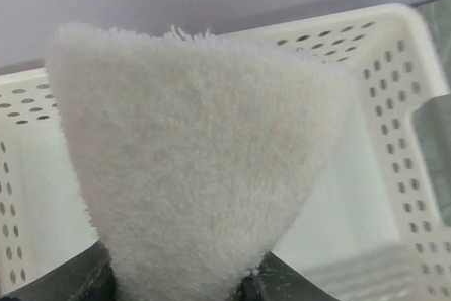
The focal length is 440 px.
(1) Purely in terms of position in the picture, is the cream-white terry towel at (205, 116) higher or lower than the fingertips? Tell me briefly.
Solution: The cream-white terry towel at (205, 116) is higher in the picture.
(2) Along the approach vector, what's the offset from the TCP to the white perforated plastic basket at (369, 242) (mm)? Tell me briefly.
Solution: About 84 mm.
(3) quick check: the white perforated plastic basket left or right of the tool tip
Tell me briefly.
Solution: Pretty sure it's right.
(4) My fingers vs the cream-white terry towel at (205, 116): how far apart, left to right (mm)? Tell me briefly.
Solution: 6 mm to the right or so.
